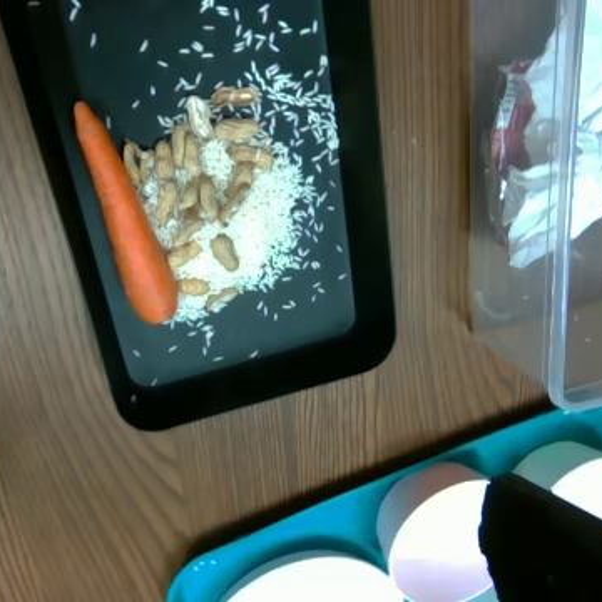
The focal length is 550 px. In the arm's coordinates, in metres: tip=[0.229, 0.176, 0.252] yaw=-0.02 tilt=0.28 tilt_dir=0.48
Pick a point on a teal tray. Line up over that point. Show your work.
Teal tray: pixel (333, 525)
Where the gripper would land: (126, 233)
Gap right in the picture: about 0.159 m
Gap up in the picture: about -0.256 m
Picture right, in the arm's axes = (cos(yaw), sin(yaw)) = (cos(-0.02), sin(-0.02)) = (1.000, -0.020)
Picture up, in the arm's axes = (-sin(yaw), cos(yaw)) = (0.020, 1.000)
Move = gap right * picture right + gap up * picture up = 0.159 * (1.000, -0.020) + (-0.256) * (0.020, 1.000) = (0.154, -0.259) m
Target = tip + move = (0.229, 0.176) + (0.154, -0.259) = (0.383, -0.083) m
Length of the move = sqrt(0.154^2 + (-0.259)^2) = 0.301 m
Lined up before moving (within 0.02 m)? 0.301 >= 0.02, so no
